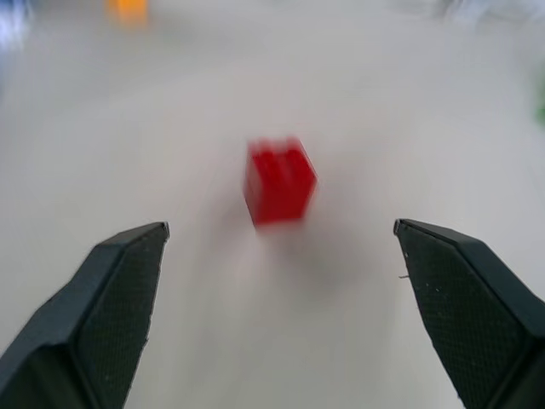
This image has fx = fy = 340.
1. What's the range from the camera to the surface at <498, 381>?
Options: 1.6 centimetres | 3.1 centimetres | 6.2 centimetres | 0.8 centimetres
6.2 centimetres
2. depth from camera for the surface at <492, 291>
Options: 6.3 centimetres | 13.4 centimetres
6.3 centimetres
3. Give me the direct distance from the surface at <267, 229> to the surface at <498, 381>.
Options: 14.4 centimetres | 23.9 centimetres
14.4 centimetres
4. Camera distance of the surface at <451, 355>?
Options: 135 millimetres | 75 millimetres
75 millimetres
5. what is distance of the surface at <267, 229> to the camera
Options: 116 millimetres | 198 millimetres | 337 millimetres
198 millimetres
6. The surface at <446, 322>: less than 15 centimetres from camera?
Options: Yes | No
Yes
